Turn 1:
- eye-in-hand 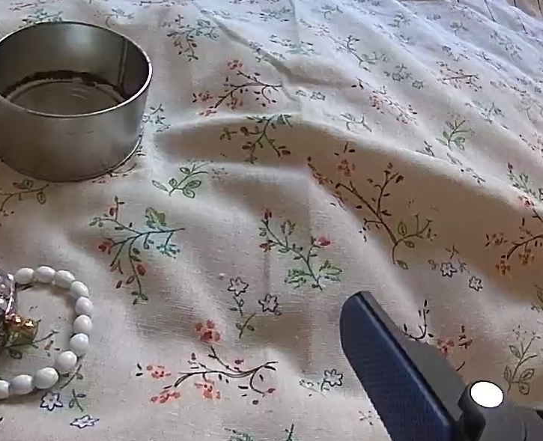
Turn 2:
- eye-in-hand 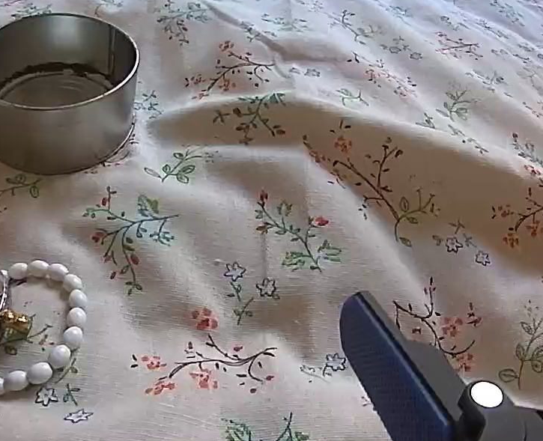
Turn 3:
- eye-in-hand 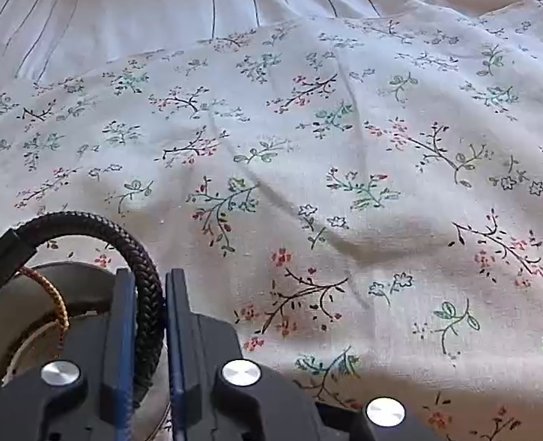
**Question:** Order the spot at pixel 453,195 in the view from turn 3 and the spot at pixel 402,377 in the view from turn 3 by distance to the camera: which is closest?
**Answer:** Of the spot at pixel 402,377 in the view from turn 3 and the spot at pixel 453,195 in the view from turn 3, the one nearer the lens is the spot at pixel 402,377 in the view from turn 3.

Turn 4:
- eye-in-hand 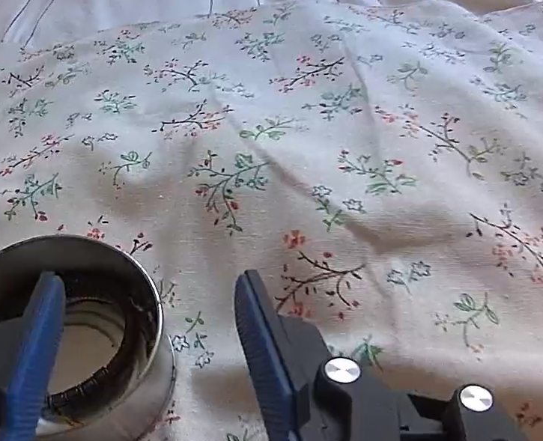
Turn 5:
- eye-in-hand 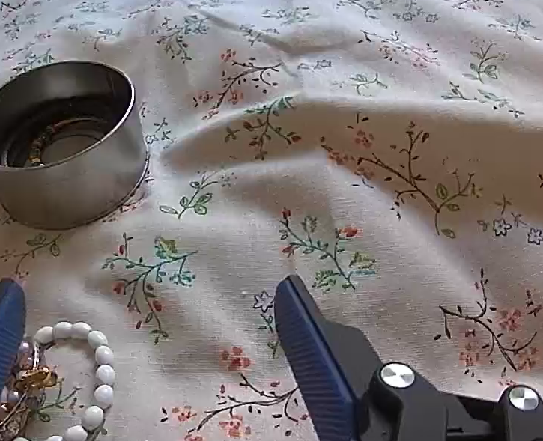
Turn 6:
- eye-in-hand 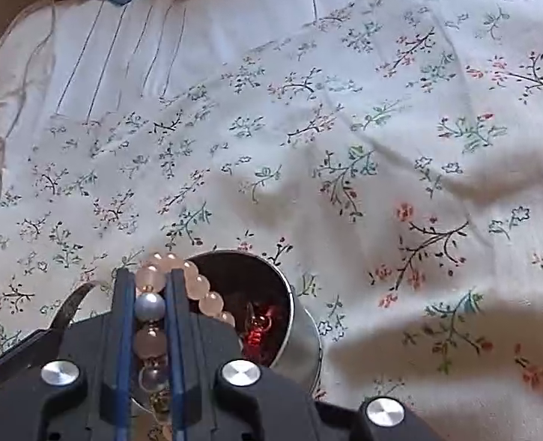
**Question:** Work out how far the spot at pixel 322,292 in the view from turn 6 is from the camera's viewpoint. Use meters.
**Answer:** The spot at pixel 322,292 in the view from turn 6 is at a depth of 0.261 m.

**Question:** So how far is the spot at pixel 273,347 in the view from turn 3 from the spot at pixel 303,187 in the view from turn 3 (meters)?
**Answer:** A straight line from the spot at pixel 273,347 in the view from turn 3 to the spot at pixel 303,187 in the view from turn 3 would be 0.094 m long.

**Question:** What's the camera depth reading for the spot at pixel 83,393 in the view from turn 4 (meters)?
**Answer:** The range from the camera to the spot at pixel 83,393 in the view from turn 4 is 0.171 m.

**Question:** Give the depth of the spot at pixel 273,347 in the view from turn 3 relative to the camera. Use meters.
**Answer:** Measured from the camera, the spot at pixel 273,347 in the view from turn 3 is 0.212 m away.

